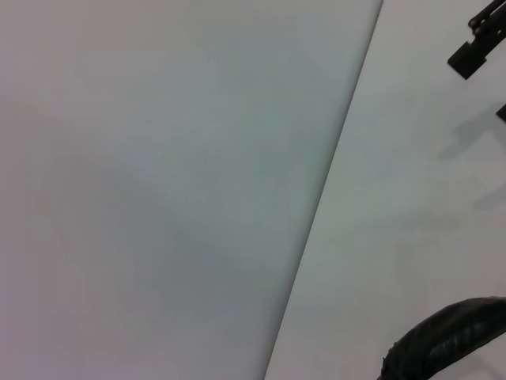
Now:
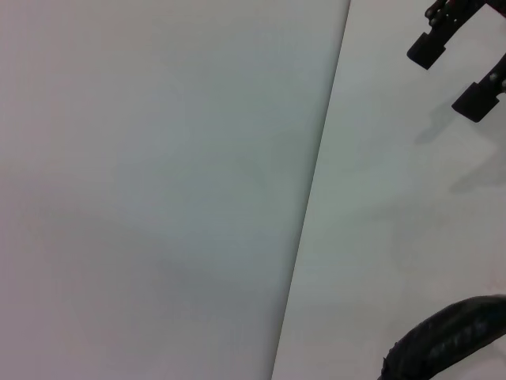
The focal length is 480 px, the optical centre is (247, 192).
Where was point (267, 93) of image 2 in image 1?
[290, 91]
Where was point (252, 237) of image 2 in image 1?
[260, 233]
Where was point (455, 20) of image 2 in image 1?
[499, 31]
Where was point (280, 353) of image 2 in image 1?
[275, 354]
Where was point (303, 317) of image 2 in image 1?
[303, 319]
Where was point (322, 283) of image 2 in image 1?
[325, 287]
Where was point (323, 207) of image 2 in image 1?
[334, 212]
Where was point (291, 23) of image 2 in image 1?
[321, 23]
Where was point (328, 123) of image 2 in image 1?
[347, 128]
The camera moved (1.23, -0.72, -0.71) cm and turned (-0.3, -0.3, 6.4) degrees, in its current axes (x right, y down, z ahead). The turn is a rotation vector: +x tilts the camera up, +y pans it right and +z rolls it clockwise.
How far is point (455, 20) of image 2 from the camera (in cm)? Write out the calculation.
Same point in image 1: (499, 31)
Lens distortion: small
Corrected for the turn = (499, 31) rotated by (0.3, 0.3, -6.4) degrees = (483, 0)
Disparity in x = 483 - 455 = 28 px
Pixels from centre = 483 - 247 = 236 px
Depth = (focal length * move right - pixels from centre * move ahead) / disparity = (480 * 1.23 - 236 * (-0.71)) / 28 = (590.4 - (-167.56)) / 28 = 757.96 / 28 = 27.1 cm
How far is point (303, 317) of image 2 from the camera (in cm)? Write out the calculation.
Same point in image 1: (303, 319)
Lens distortion: small
Corrected for the turn = (303, 319) rotated by (0.3, 0.3, -6.4) degrees = (319, 309)
Disparity in x = 319 - 303 = 16 px
Pixels from centre = 319 - 247 = 72 px
Depth = (focal length * move right - pixels from centre * move ahead) / disparity = (480 * 1.23 - 72 * (-0.71)) / 16 = (590.4 - (-51.12)) / 16 = 641.52 / 16 = 40.1 cm
